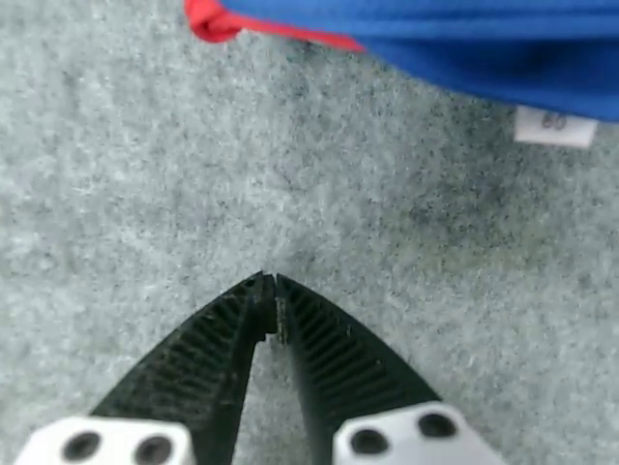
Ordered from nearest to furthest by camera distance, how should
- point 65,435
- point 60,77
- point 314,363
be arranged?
1. point 65,435
2. point 314,363
3. point 60,77

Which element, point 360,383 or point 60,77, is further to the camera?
point 60,77

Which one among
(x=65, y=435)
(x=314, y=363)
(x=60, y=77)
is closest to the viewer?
(x=65, y=435)

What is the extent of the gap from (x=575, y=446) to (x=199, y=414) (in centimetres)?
13.8

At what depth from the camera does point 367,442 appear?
76 millimetres

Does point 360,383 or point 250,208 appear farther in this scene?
point 250,208

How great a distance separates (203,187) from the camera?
5.42 inches

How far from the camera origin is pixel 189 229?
5.38 inches

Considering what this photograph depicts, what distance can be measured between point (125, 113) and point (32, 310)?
65 mm

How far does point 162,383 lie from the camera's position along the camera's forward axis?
9.0 centimetres

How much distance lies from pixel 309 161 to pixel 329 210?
0.017 meters

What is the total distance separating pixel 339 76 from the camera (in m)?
0.143

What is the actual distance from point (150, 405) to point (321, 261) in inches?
2.78

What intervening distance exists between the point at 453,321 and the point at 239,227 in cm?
7.7

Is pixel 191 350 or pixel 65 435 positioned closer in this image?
pixel 65 435

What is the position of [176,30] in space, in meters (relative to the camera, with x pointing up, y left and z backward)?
(0.061, 0.040, -0.137)

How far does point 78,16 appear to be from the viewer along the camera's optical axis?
134 mm

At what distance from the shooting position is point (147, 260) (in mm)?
135

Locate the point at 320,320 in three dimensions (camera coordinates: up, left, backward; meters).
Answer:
(-0.024, -0.004, -0.113)

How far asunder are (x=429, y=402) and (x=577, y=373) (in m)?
0.099

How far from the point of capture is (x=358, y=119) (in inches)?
5.63

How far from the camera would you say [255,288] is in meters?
0.122

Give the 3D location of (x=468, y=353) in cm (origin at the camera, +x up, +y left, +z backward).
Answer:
(-4.2, -5.5, -14.6)
